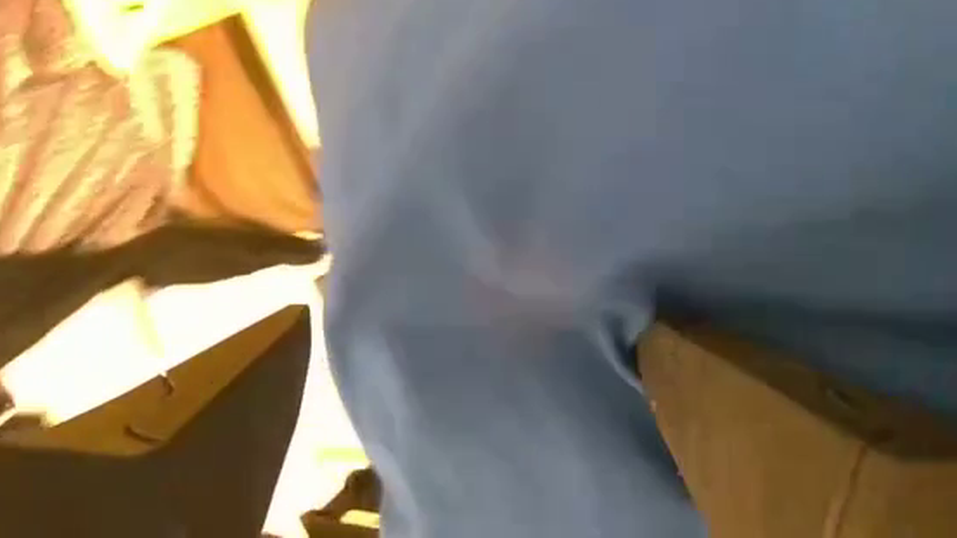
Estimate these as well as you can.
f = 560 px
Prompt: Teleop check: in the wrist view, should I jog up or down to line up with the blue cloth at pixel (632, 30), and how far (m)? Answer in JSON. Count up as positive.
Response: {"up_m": 0.055}

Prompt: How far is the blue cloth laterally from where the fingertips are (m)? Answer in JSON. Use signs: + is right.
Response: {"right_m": 0.021}

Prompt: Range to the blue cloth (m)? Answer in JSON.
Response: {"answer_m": 0.086}

